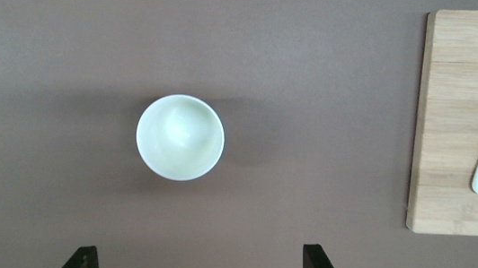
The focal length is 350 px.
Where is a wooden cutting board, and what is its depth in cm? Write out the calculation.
Pixel: (465, 59)
Edges: (457, 11), (457, 234)
Apparent span = 234 - 11 = 223 px
Real span ~ 23.7 cm
Distance from the camera = focal length * real span / apparent span = 350 * 23.7 / 223 = 37.2 cm
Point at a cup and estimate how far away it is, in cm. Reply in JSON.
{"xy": [180, 135], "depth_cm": 38.1}
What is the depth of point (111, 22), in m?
0.369
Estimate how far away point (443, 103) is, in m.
0.357
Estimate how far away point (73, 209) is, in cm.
39.7
